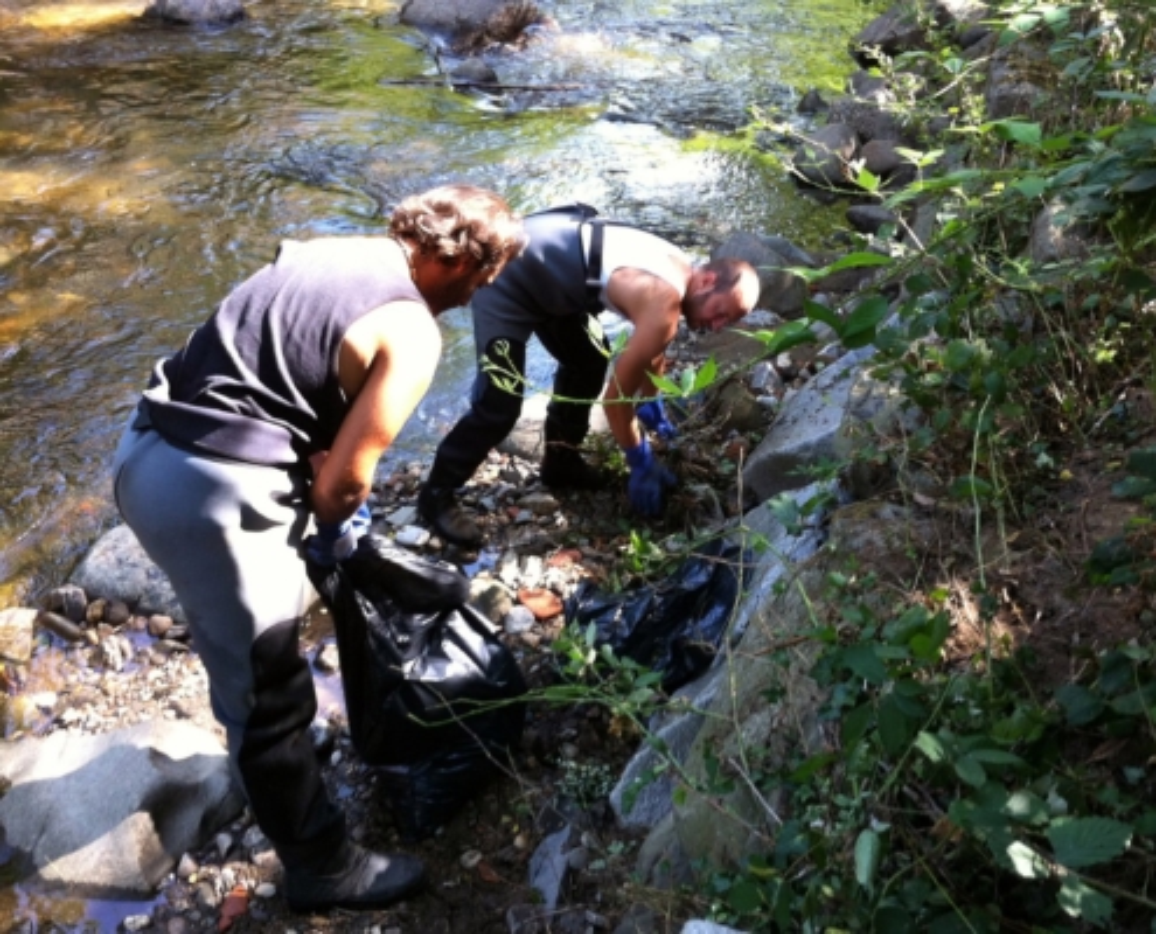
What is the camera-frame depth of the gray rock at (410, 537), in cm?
384.6
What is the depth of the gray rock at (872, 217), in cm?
615.2
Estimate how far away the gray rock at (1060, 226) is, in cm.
254.3
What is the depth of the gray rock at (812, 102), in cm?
789.5
